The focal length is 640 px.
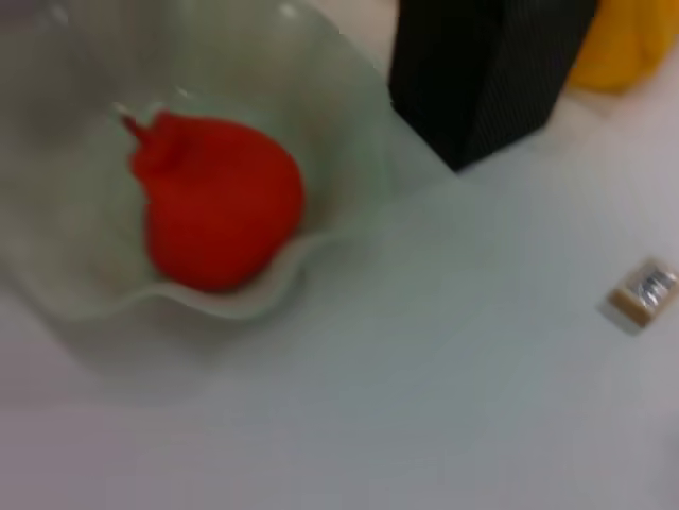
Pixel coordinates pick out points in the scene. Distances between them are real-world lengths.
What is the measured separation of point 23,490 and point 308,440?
0.120 metres

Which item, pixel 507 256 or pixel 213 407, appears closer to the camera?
pixel 213 407

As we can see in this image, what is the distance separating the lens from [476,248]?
0.344m

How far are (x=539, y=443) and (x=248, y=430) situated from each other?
130 mm

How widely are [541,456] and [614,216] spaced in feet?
0.479

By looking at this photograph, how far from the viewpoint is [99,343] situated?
0.307 meters

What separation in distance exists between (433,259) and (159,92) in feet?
0.610

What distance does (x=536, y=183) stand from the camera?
1.211ft

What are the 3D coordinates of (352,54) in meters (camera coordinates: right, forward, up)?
(0.011, 0.338, 0.106)

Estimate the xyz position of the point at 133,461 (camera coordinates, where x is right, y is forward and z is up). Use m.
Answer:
(-0.085, 0.280, -0.088)

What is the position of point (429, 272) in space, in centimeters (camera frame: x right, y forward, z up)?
(5.0, 33.5, -0.8)

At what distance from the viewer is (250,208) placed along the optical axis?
28.4 cm

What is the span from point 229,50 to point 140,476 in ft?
0.747

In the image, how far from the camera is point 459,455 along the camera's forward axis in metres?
0.287

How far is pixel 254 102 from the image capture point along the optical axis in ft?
1.229

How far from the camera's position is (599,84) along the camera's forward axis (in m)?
0.396

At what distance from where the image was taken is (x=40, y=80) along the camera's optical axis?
339 mm

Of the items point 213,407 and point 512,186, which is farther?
point 512,186

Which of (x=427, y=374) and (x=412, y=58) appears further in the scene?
(x=412, y=58)

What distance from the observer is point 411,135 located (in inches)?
15.13

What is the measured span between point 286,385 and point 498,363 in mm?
101
